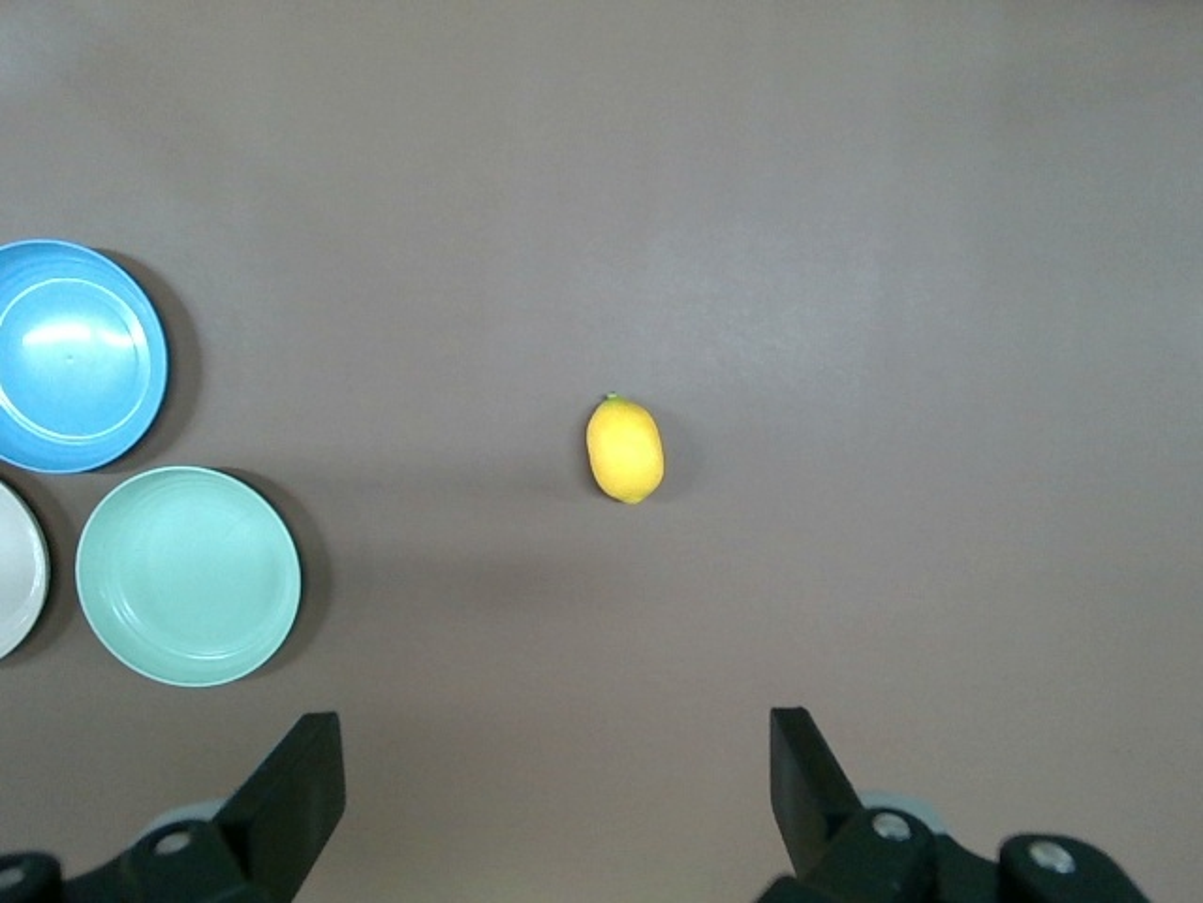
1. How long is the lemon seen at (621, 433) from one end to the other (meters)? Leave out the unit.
0.083
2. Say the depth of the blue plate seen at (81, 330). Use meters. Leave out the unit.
0.625
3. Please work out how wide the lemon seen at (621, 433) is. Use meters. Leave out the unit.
0.058
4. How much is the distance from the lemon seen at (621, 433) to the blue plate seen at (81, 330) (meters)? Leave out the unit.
0.478
